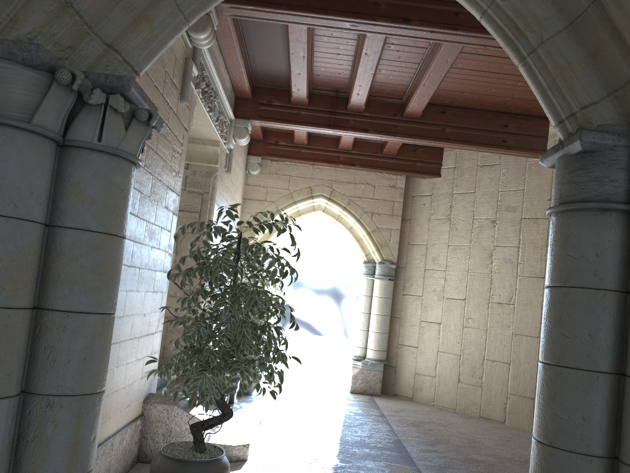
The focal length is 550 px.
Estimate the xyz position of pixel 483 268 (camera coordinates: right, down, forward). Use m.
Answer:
(2.04, 0.08, 6.61)

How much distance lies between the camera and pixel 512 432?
577 cm

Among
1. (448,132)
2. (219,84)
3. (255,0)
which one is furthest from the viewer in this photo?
(448,132)

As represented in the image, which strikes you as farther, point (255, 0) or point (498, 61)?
point (498, 61)

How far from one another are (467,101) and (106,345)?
488 cm

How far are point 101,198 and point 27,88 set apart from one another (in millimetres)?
334

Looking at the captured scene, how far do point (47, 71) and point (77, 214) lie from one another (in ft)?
1.27

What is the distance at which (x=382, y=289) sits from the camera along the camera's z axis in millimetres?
7182

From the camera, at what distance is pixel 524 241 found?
630cm

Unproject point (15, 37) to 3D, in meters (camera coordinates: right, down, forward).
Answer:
(-0.78, -0.58, 1.42)

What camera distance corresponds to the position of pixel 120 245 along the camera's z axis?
164cm

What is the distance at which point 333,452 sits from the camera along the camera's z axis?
422 cm

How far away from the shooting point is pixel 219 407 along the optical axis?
9.37ft

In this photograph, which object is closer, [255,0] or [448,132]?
[255,0]

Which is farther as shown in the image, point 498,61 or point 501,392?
point 501,392

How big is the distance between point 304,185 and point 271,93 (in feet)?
5.82

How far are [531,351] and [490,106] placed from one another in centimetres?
271

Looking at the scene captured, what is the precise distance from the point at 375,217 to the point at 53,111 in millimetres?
6004

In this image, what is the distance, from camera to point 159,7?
1.59 meters

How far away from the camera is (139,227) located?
3.04m

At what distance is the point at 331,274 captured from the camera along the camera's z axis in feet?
29.8

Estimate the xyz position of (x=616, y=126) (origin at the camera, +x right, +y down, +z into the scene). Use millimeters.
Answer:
(870, -390, 1571)

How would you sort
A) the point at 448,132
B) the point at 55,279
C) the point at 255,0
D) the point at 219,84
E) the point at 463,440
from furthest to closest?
the point at 448,132
the point at 463,440
the point at 219,84
the point at 255,0
the point at 55,279
